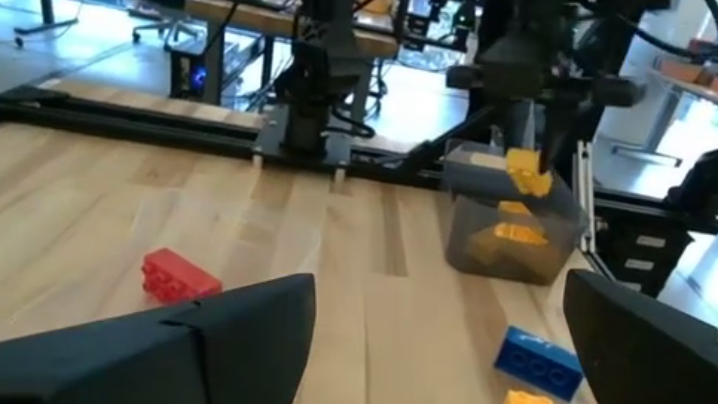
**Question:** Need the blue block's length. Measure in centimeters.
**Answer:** 6.3 cm

